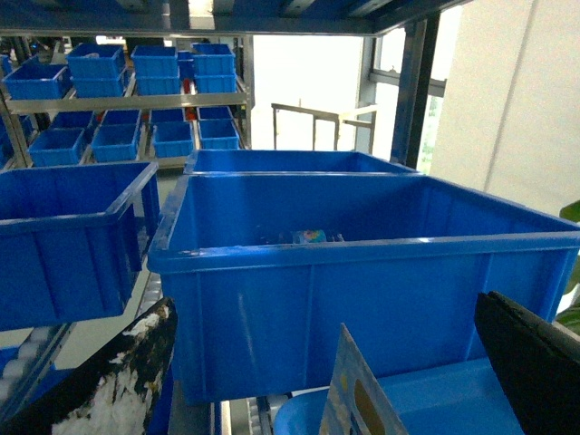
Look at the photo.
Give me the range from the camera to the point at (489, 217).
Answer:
0.549 m
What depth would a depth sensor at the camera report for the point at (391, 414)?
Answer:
0.193 m
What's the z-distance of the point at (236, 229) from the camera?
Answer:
0.660 m
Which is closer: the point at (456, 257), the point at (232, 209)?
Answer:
the point at (456, 257)
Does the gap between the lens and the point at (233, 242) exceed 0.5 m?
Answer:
yes
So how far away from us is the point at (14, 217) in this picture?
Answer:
0.835 m
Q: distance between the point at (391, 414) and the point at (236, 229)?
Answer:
0.502 m
